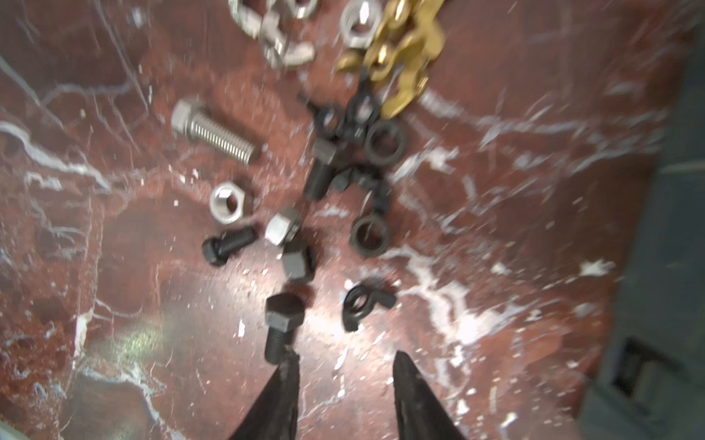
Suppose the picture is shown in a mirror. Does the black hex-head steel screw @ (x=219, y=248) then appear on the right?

Yes.

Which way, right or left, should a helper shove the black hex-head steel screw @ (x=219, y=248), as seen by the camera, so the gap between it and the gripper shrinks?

Right.

